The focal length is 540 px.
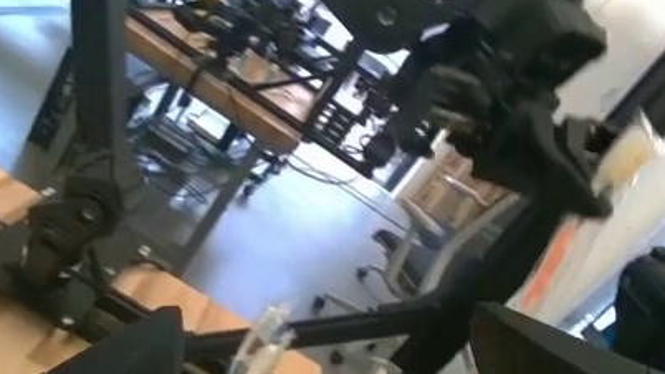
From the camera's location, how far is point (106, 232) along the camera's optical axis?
48.2 centimetres

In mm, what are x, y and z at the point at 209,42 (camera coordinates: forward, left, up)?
(1770, 409, 473)

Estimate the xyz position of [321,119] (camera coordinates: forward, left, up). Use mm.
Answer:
(2076, 47, 252)

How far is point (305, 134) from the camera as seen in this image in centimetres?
184.4

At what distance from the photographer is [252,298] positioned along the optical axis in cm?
236.4

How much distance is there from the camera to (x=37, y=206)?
1.552 ft

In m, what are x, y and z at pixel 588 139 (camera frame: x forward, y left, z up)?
(0.400, -0.180, 0.033)

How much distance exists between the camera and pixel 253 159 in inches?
72.75

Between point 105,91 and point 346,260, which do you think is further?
point 346,260

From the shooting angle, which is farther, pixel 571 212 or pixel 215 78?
pixel 215 78

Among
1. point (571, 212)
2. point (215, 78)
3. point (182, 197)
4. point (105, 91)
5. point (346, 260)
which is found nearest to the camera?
point (571, 212)

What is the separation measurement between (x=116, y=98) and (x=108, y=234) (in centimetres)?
12.6

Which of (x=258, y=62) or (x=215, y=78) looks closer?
(x=215, y=78)

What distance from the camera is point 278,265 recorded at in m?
2.787

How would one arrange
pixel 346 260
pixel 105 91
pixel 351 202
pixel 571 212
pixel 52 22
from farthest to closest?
pixel 351 202 → pixel 52 22 → pixel 346 260 → pixel 105 91 → pixel 571 212

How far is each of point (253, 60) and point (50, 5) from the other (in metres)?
2.835

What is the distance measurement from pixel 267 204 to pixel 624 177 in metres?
3.128

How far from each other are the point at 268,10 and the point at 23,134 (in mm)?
1258

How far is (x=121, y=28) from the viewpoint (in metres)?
0.455

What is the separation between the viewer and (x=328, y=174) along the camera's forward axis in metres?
4.146

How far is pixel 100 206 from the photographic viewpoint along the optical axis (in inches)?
18.56

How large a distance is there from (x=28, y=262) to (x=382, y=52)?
380mm

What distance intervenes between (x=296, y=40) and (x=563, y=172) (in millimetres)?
1838
